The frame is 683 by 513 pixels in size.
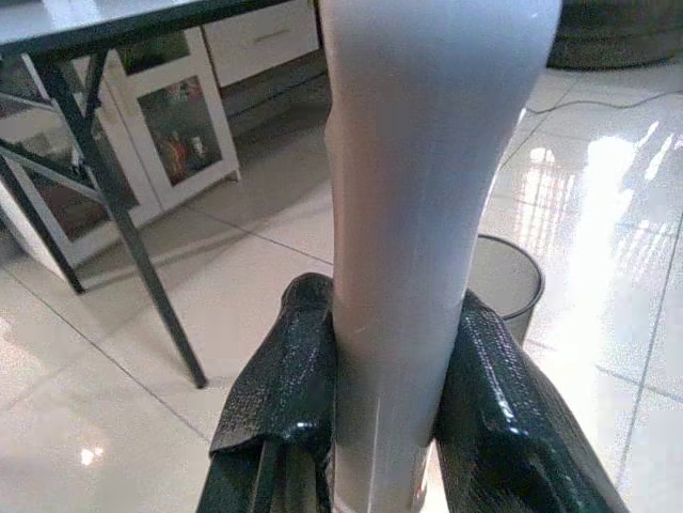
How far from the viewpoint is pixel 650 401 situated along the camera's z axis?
750mm

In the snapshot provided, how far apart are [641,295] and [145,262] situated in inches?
38.54

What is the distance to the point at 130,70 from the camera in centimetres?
113.0

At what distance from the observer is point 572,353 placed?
0.83 meters

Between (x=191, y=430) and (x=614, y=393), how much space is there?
76.8cm

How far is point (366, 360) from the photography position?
68mm

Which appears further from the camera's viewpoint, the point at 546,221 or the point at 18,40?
the point at 546,221

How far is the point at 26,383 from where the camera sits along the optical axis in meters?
0.93

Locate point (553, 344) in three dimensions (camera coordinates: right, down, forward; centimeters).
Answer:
(41.0, 17.1, 85.2)

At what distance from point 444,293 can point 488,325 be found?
0.01 metres

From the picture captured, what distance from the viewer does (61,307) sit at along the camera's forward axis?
110.9cm

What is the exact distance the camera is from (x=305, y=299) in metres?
0.07

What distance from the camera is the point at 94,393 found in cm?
89.1

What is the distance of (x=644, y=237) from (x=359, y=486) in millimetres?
1201

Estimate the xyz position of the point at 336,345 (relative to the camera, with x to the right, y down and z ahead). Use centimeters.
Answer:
(-0.1, 1.4, 7.0)

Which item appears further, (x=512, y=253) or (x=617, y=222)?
(x=617, y=222)

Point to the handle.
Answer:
[426, 215]
